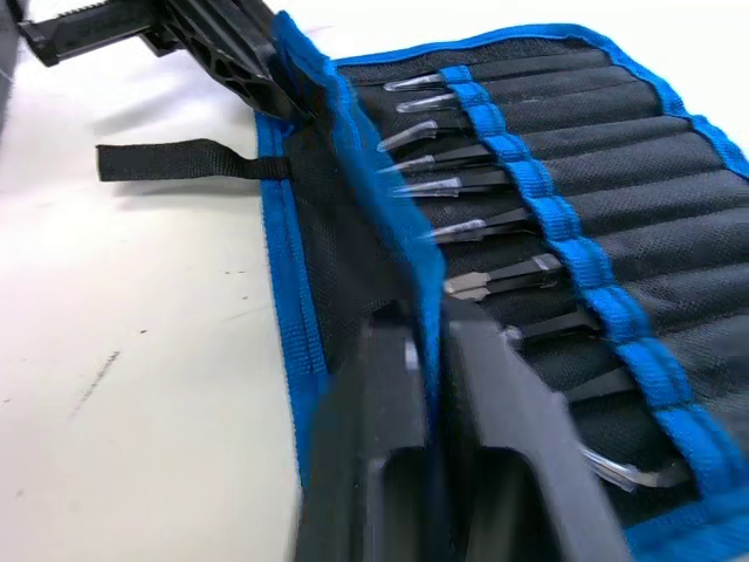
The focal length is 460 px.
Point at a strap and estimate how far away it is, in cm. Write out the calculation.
Position in the image: (201, 157)
Endpoints: (98, 161), (287, 158)
Span in the image = √((287 - 98)² + (161 - 158)²) = 189 px
Physical span ≈ 7.2 cm
Depth = focal length · physical span / span in the image = 460 · 7.2 / 189 = 17.5 cm
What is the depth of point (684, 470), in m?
0.104
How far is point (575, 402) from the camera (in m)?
0.114
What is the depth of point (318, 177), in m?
0.167
